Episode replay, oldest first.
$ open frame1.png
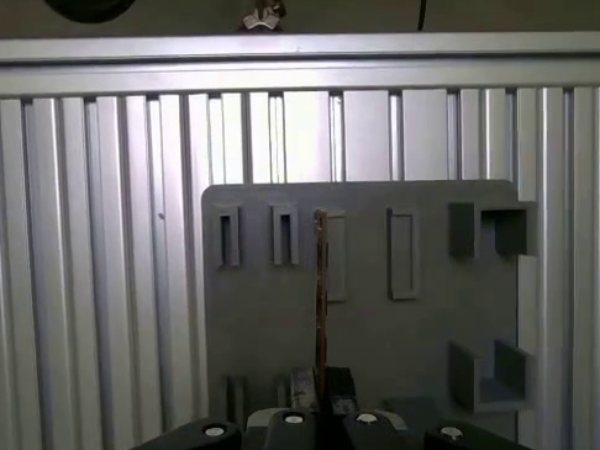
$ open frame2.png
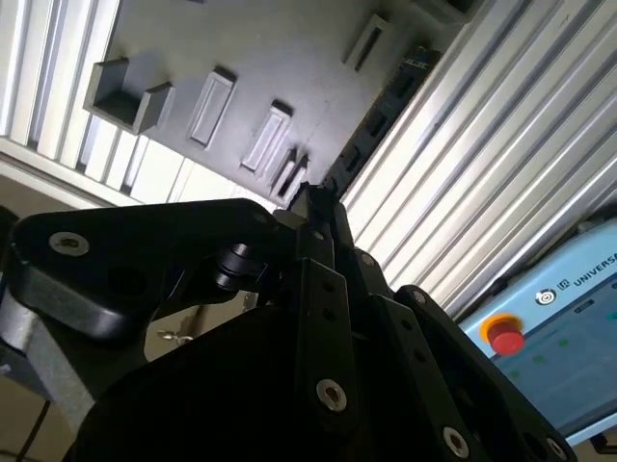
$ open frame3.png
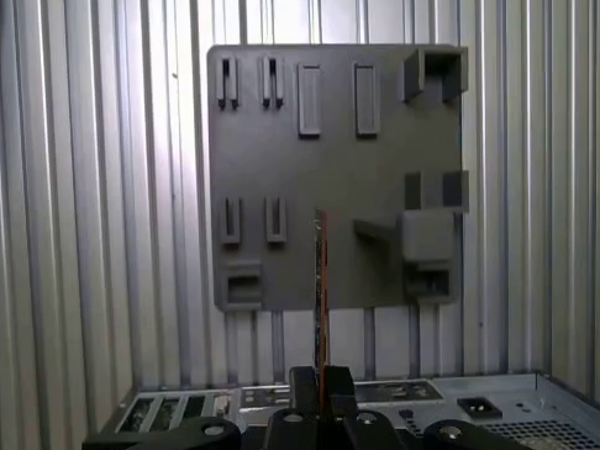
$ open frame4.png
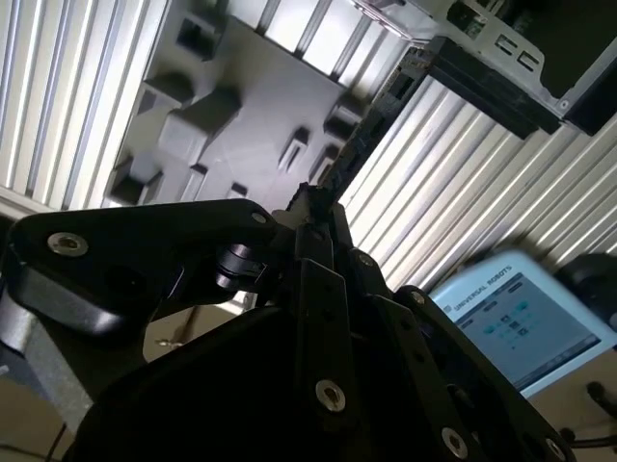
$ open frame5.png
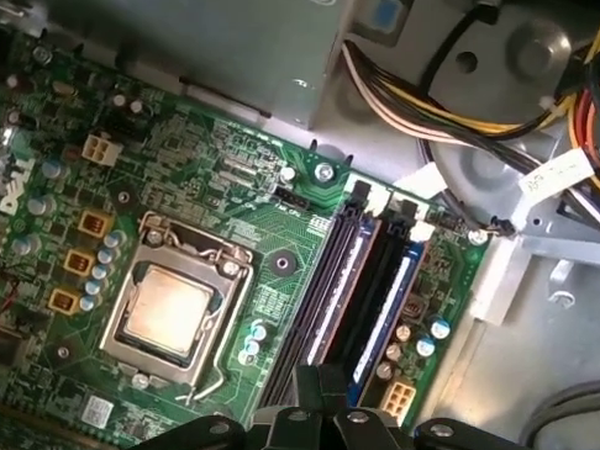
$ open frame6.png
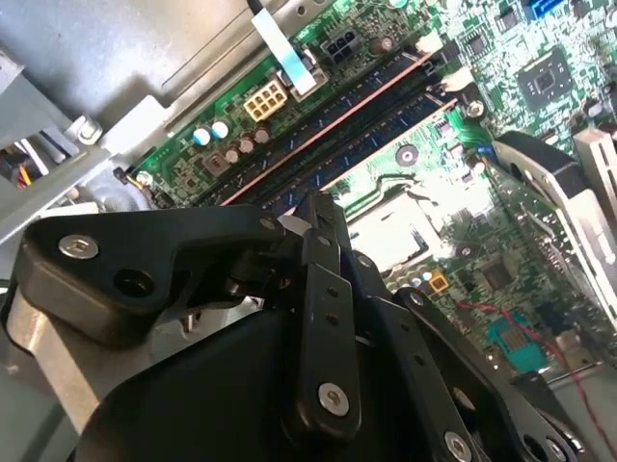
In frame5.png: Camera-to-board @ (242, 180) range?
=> The depth is 8.3 in.
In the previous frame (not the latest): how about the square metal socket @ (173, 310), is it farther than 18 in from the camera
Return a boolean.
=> False
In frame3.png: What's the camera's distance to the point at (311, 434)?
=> That's 4.4 in.
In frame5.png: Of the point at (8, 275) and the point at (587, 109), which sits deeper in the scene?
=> The point at (8, 275) is deeper.
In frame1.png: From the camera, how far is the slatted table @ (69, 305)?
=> That's 12.2 in.
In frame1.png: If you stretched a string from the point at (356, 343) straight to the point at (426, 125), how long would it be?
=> I get 5.9 in.
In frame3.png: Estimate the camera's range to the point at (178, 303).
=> The depth is 15.8 in.
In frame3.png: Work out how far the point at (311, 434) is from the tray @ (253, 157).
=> roughly 12.0 in
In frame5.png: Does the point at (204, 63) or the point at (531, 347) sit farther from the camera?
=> Looks like the point at (531, 347).
